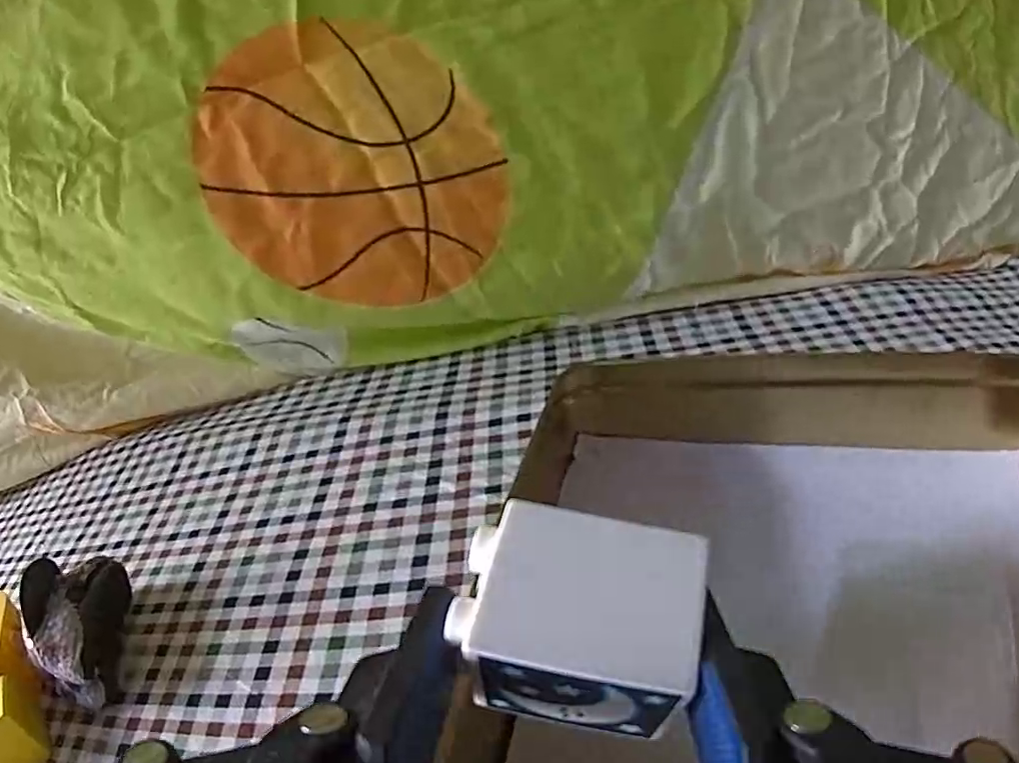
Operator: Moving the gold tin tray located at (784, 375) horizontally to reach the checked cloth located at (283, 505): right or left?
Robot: left
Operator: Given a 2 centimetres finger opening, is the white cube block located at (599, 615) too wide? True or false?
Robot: true
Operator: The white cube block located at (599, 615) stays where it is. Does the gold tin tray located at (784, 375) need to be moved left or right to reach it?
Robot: left
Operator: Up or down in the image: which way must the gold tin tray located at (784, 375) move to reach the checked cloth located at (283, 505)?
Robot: down
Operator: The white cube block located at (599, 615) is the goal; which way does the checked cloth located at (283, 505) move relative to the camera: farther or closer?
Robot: closer
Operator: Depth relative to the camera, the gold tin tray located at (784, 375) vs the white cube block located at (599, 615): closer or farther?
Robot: farther
